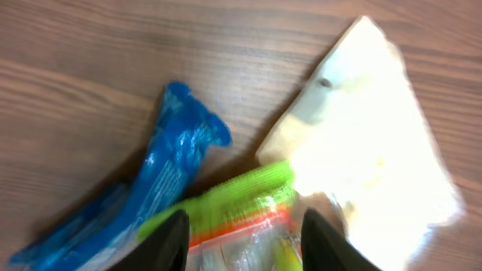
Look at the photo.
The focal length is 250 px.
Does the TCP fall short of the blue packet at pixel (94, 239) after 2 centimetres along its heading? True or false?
true
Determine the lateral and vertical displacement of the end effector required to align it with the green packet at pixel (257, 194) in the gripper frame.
1.1 centimetres right, then 3.5 centimetres down
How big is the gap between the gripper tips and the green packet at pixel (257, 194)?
7.1 centimetres
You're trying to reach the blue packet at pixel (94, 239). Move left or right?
left
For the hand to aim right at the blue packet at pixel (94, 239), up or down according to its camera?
down
